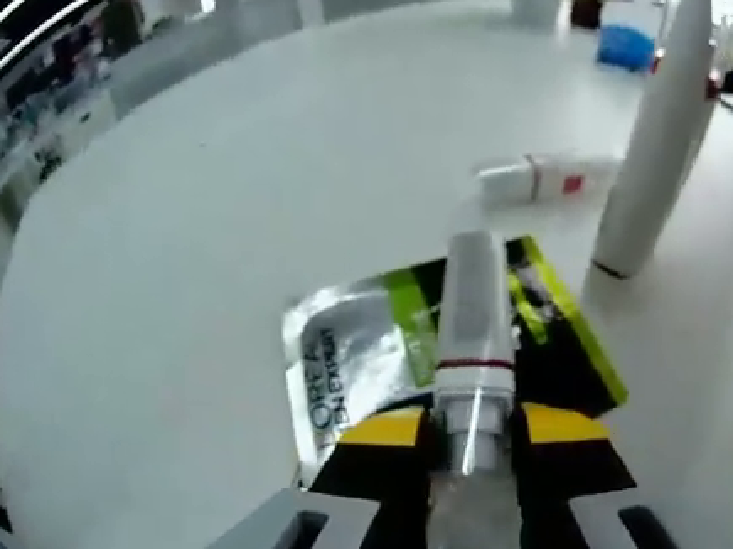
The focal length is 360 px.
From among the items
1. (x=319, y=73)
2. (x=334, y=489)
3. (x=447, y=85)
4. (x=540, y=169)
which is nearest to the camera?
(x=334, y=489)

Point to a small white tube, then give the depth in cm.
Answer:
(540, 181), 21.6 cm

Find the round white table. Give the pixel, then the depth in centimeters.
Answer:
(189, 263), 25.8 centimeters

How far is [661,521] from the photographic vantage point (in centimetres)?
3.6

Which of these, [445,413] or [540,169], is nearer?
[445,413]

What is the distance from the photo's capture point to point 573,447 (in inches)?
2.75

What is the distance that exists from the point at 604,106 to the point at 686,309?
298 mm

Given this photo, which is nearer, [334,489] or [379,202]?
[334,489]

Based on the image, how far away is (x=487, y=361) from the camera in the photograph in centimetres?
11.9

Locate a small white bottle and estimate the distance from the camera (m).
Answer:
(472,305), 0.143 m

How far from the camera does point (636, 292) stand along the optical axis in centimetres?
16.7

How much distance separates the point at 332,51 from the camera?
23.79 inches

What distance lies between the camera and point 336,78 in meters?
0.48

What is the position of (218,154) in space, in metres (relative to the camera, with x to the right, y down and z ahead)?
(-0.179, -0.132, 0.375)

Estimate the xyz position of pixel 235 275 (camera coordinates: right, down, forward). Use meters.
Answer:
(-0.093, 0.001, 0.239)

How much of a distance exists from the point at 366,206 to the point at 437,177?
6.1 cm

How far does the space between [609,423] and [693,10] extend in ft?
0.57

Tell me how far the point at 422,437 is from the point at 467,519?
0.06 meters

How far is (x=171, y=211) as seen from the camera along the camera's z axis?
0.32m

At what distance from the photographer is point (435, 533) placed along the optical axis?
4.69 inches

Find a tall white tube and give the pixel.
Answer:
(658,128)
